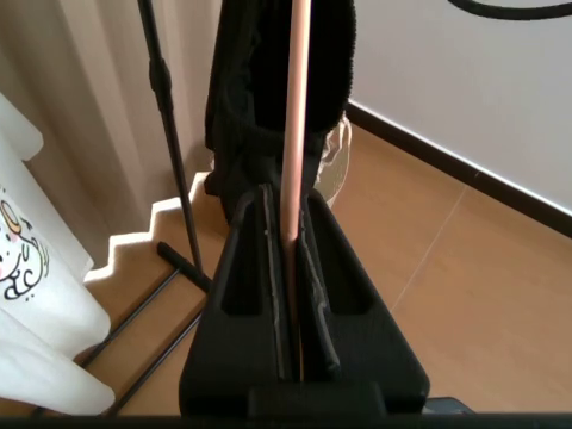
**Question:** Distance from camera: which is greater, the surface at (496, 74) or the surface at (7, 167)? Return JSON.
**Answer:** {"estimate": "surface at (496, 74)"}

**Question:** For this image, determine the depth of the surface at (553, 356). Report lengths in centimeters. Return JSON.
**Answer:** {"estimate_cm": 120}

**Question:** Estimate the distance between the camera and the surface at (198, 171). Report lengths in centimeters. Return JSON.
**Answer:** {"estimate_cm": 143}

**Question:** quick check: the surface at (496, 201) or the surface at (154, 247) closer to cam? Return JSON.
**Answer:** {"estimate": "surface at (154, 247)"}

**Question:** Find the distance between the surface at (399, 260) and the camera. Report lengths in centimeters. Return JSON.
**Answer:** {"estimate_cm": 136}

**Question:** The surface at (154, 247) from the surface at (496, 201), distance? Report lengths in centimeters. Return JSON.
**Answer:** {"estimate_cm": 126}

